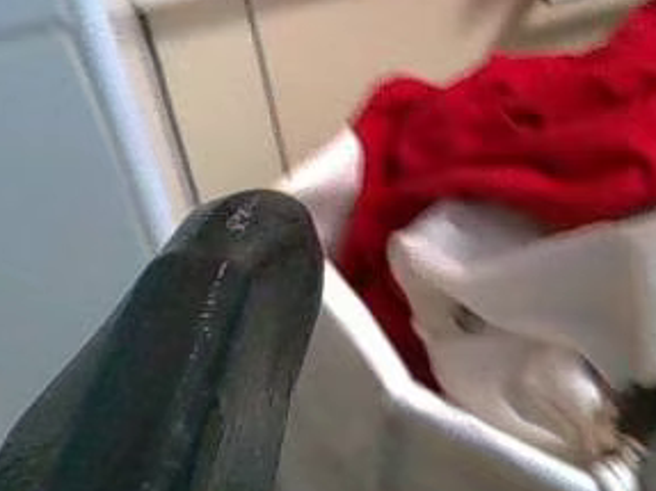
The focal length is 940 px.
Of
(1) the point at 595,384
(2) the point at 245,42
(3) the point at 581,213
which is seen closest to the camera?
(1) the point at 595,384

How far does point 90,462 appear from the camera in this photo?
63 mm

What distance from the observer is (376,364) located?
345 millimetres

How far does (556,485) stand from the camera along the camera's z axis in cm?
29.7

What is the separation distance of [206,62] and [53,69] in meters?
0.302

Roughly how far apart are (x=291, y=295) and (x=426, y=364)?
0.320 metres

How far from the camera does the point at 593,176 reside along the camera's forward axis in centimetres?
40.3

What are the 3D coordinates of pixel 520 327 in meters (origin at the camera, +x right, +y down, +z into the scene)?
(0.074, 0.032, 0.356)

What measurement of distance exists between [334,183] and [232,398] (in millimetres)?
384

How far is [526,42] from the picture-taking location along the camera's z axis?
0.664 meters

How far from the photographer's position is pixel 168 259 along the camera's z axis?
0.267ft

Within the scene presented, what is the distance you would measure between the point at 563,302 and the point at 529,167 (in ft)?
0.327

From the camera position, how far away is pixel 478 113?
0.467 meters

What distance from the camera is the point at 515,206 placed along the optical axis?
1.309 ft

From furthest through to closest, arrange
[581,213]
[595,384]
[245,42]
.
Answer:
[245,42] > [581,213] > [595,384]

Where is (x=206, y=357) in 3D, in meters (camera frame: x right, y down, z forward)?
(-0.009, 0.008, 0.070)

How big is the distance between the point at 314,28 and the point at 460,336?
0.297 metres

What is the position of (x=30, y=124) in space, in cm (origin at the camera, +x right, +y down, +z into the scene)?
(-9.7, -4.0, 31.4)

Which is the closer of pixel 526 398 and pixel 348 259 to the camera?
pixel 526 398

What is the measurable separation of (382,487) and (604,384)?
0.301 ft

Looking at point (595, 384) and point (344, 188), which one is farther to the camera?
point (344, 188)

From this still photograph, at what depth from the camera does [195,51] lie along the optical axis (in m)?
0.593

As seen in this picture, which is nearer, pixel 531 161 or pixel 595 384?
pixel 595 384
